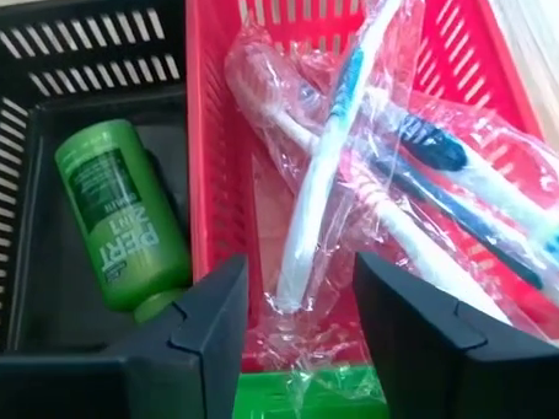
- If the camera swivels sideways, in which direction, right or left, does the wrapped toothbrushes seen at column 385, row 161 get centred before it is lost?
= right
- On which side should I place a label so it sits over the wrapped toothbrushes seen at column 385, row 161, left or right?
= right
